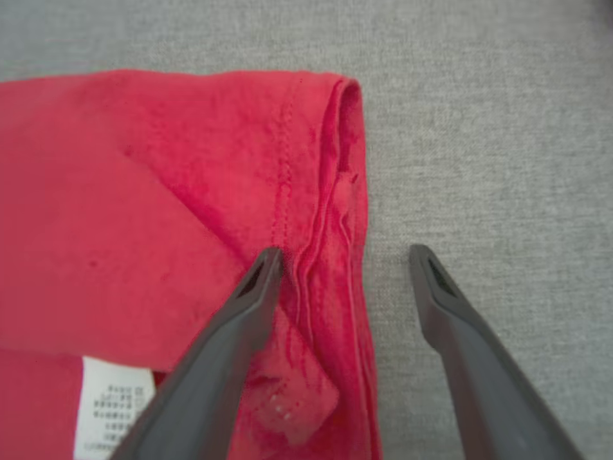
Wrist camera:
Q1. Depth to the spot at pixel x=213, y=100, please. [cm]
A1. 11.3

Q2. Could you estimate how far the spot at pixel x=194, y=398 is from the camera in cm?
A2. 6.2

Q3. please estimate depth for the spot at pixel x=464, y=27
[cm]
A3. 11.8

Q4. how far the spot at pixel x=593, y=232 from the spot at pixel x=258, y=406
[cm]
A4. 11.9

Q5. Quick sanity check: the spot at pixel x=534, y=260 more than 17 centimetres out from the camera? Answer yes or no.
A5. No.

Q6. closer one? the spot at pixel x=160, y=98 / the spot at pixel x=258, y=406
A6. spot at pixel x=258, y=406

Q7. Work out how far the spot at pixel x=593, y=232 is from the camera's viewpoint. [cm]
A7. 9.5

